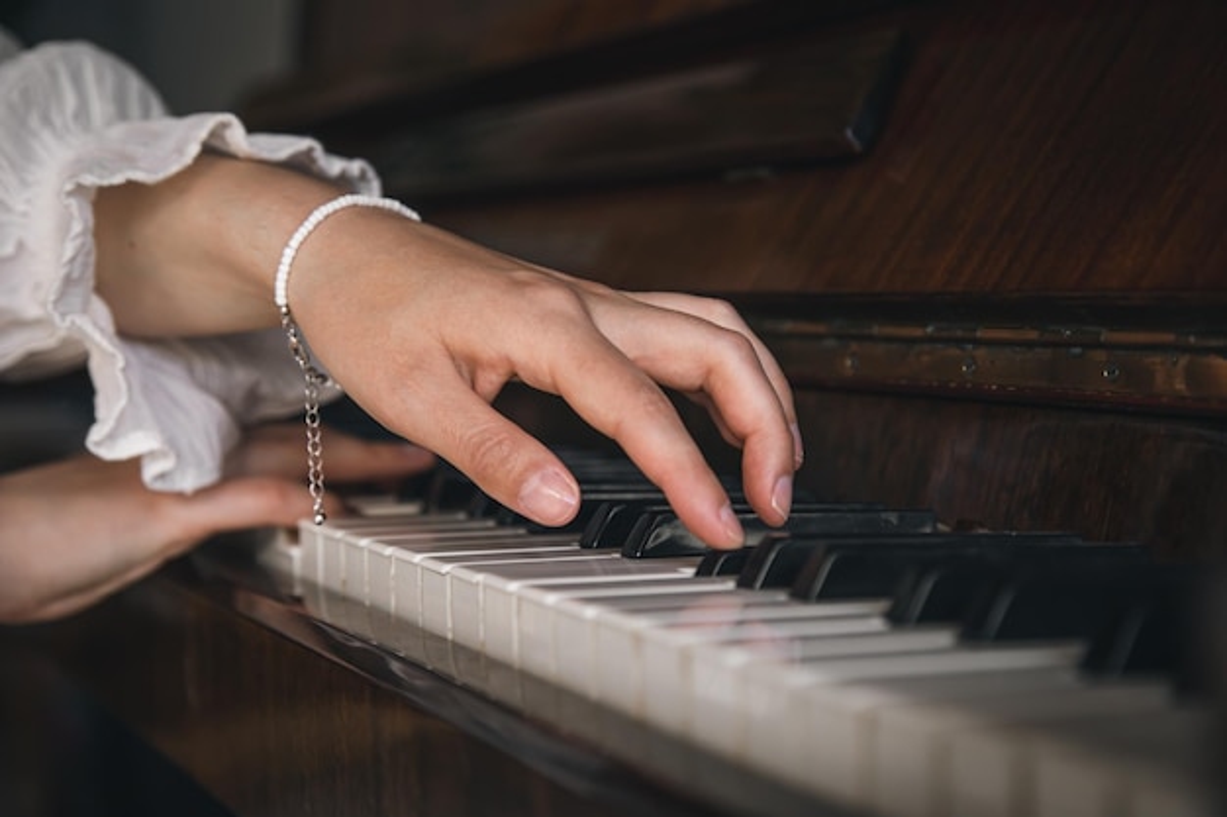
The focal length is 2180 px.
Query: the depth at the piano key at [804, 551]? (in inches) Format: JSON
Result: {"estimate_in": 15}
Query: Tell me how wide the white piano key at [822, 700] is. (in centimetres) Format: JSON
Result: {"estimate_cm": 2}
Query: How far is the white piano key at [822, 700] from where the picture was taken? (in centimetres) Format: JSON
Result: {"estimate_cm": 32}
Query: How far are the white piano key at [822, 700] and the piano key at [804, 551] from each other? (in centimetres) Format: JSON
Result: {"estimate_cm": 7}
